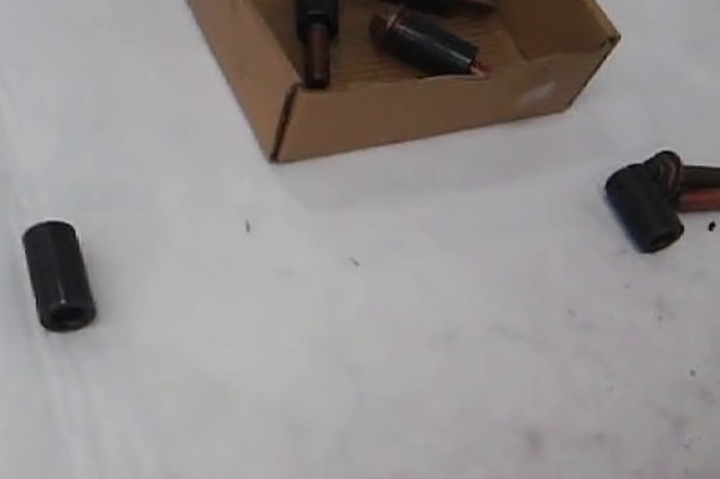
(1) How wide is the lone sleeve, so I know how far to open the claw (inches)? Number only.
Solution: 0.7
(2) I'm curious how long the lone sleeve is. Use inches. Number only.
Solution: 1.4
